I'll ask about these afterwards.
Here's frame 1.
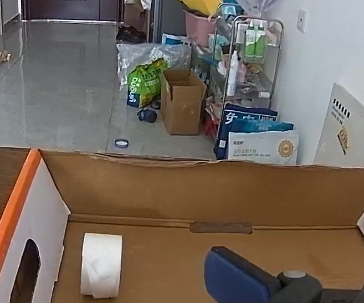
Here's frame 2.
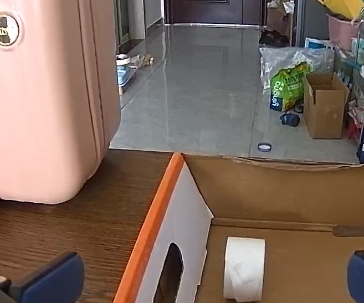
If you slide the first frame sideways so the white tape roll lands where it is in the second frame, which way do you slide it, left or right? Right.
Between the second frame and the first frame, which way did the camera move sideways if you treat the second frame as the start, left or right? Right.
